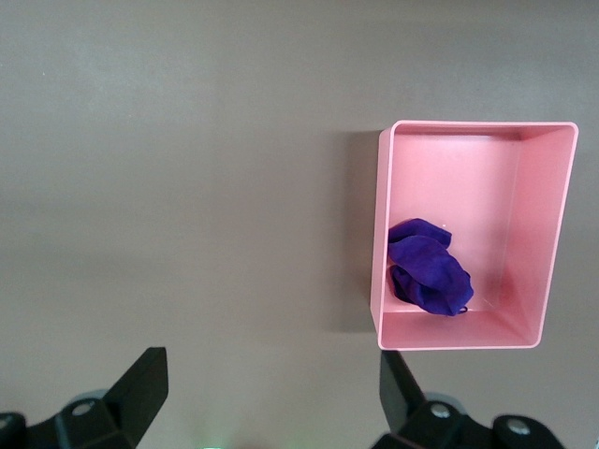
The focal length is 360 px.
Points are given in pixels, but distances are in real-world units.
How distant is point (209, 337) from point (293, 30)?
0.50 metres

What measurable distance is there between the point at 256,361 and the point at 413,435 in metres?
0.58

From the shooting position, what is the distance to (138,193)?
0.55 meters

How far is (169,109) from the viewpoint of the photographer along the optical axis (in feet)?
1.73

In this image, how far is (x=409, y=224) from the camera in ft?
1.86

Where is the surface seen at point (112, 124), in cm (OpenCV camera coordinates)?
(-27.9, -14.9, 53.0)

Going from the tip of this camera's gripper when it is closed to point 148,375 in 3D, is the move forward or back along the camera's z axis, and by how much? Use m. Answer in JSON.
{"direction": "back", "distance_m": 0.033}

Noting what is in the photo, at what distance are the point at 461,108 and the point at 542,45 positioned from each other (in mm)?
141

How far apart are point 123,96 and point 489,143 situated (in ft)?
1.81

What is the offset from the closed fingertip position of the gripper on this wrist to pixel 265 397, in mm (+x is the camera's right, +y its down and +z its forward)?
(-55, 248, 484)

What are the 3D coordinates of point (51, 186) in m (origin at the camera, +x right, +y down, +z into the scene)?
(-0.382, -0.060, 0.548)

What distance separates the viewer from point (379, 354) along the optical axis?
634 millimetres

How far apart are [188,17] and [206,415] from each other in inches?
25.80

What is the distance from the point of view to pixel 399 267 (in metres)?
0.58

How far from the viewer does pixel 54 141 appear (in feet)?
1.75

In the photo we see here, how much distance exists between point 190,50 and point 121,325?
0.45 meters

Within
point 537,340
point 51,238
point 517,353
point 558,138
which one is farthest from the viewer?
point 517,353

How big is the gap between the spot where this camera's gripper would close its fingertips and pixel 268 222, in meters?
0.41

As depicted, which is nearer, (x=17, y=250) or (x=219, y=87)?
(x=219, y=87)

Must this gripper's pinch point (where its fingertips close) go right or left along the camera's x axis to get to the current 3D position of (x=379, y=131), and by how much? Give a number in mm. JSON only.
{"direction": "right", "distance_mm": 128}

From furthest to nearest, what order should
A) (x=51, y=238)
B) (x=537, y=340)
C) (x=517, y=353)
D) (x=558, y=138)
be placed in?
(x=517, y=353)
(x=51, y=238)
(x=537, y=340)
(x=558, y=138)

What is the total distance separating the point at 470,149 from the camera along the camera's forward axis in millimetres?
552

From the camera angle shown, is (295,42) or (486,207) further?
(486,207)

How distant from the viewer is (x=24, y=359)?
2.022 feet

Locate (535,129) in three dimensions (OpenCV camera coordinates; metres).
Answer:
(0.316, -0.130, 0.484)

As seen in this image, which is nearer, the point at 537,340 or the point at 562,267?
the point at 537,340

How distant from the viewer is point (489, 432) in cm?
10.1
